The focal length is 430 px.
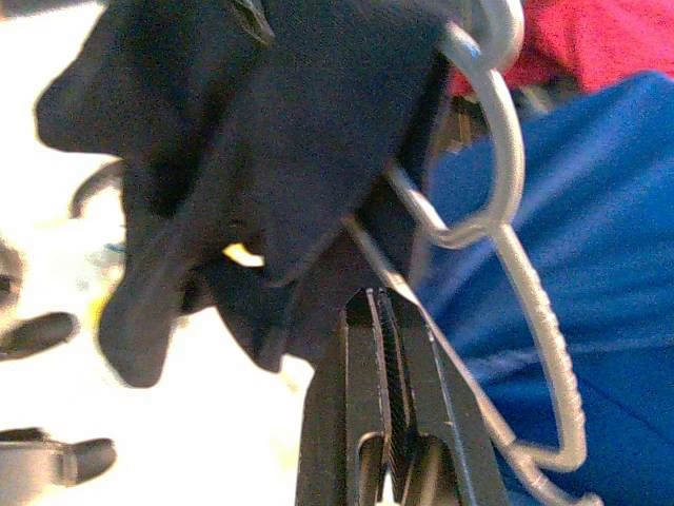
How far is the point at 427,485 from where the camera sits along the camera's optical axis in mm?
66

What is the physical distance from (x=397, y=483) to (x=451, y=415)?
0.014m

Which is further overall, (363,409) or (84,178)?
(84,178)

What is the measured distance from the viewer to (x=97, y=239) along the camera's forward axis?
844 mm

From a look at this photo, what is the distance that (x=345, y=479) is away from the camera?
0.067m

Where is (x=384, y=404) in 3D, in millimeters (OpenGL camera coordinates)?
(8, -26, -70)

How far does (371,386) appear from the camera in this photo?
7.2 cm

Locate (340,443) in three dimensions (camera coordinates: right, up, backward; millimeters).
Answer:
(0, -30, -64)

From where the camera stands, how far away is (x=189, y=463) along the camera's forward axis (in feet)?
2.500

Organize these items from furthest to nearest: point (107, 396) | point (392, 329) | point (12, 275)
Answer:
point (107, 396) > point (12, 275) > point (392, 329)

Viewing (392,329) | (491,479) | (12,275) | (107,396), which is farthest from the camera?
(107,396)

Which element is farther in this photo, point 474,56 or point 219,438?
point 219,438

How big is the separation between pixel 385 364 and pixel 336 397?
1.3 centimetres

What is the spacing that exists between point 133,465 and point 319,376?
82.2 centimetres

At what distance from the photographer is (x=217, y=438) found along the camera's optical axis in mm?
792

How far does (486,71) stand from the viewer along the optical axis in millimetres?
93

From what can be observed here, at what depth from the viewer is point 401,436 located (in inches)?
2.71

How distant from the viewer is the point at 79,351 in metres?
0.769

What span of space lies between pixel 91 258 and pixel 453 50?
35.42 inches

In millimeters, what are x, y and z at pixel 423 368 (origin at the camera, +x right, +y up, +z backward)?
(15, -21, -74)

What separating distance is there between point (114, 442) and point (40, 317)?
0.255 meters

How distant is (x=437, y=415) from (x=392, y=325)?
21 mm
